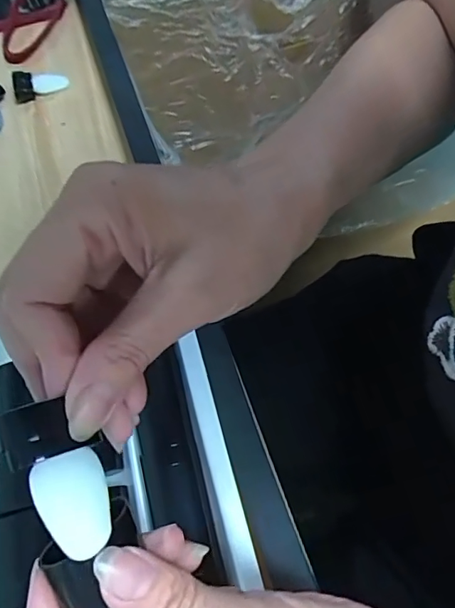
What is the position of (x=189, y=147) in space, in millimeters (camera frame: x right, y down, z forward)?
(-69, -284, 899)

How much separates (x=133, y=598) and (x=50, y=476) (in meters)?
0.05

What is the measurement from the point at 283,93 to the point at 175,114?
0.19 metres

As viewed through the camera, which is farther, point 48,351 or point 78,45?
point 78,45

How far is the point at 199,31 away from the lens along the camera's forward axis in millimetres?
750

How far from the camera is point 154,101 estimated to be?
0.82 metres

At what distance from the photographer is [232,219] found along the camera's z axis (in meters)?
0.18

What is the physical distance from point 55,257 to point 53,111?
382mm

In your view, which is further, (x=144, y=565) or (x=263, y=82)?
(x=263, y=82)

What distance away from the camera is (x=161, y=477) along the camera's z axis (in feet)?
0.91

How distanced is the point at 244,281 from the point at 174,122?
74.5 centimetres

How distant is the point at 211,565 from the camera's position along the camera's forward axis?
0.26 meters

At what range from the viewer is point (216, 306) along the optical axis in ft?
0.58

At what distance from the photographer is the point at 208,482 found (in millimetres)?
278

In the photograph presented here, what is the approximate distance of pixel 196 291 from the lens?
168mm

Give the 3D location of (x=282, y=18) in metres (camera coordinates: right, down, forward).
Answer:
(0.084, -0.438, 0.761)

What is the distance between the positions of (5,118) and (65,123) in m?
0.06

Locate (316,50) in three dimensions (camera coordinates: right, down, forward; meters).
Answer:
(0.149, -0.422, 0.826)

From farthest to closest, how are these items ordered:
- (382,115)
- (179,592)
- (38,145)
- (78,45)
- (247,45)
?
(247,45), (78,45), (38,145), (382,115), (179,592)

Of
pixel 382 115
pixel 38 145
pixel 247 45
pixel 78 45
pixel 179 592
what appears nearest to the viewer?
pixel 179 592

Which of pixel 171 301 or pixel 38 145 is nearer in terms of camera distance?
pixel 171 301

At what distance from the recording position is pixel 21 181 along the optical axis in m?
0.45

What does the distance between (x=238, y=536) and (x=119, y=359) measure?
0.15 metres
